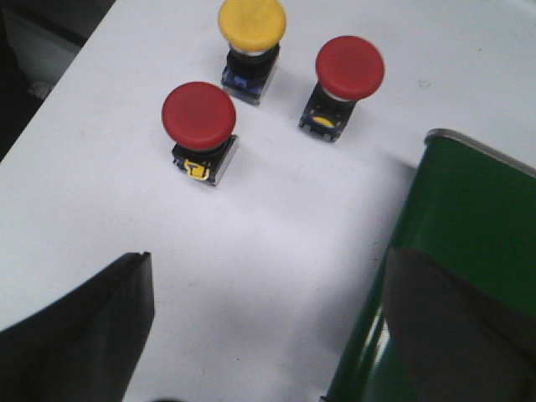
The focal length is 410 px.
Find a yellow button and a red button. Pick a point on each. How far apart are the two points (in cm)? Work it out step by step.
Yellow button: pixel (252, 24), depth ≈ 22.7 cm
Red button: pixel (198, 110), depth ≈ 21.2 cm
Gap across the image ≈ 5.7 cm
Depth gap = 22.7 − 21.2 = 1.5 cm
Total distance = √(gap across the image² + depth gap²) = √(5.7² + 1.5²) = 5.9 cm
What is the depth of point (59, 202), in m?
0.270
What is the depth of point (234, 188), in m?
0.281
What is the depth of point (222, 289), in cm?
26.5
